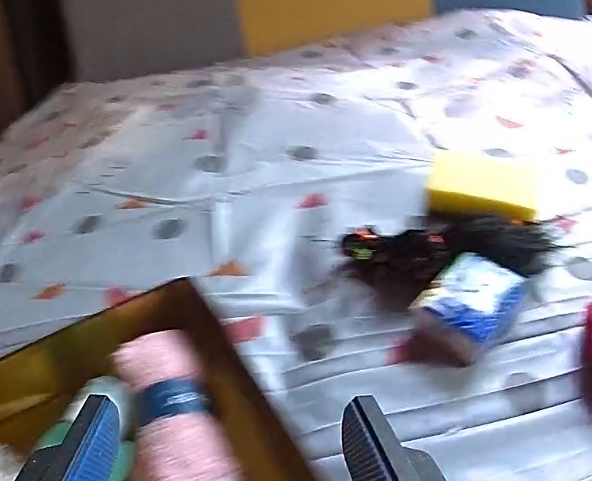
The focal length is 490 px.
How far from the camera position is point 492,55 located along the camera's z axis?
66.2 cm

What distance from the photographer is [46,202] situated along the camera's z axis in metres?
0.514

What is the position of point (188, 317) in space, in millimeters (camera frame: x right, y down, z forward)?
(-71, 51, 313)

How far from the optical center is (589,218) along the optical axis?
394 millimetres

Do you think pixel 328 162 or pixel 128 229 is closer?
pixel 128 229

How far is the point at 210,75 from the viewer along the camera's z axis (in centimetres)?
73.7

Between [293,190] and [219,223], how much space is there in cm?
8.2

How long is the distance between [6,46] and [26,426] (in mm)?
1283

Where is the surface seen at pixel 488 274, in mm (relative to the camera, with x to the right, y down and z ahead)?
(134, 21, 318)

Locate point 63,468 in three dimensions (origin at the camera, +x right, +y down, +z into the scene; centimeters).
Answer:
(-4.4, 4.4, 7.8)

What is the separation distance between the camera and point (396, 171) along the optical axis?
476 millimetres

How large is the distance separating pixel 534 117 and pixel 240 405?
0.496 m

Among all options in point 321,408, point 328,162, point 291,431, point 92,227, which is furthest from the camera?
point 328,162

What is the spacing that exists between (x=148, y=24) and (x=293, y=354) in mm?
828

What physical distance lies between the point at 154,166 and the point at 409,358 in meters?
0.367

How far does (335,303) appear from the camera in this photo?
34.6 cm

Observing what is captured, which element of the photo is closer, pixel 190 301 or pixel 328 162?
pixel 190 301

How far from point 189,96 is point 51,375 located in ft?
1.569

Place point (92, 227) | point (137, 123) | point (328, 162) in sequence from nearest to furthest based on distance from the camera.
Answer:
point (92, 227), point (328, 162), point (137, 123)

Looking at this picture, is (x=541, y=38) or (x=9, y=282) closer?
(x=9, y=282)

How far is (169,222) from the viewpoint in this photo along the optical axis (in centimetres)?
44.9

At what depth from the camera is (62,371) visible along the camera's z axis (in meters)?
0.299

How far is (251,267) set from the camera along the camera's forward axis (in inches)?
15.18
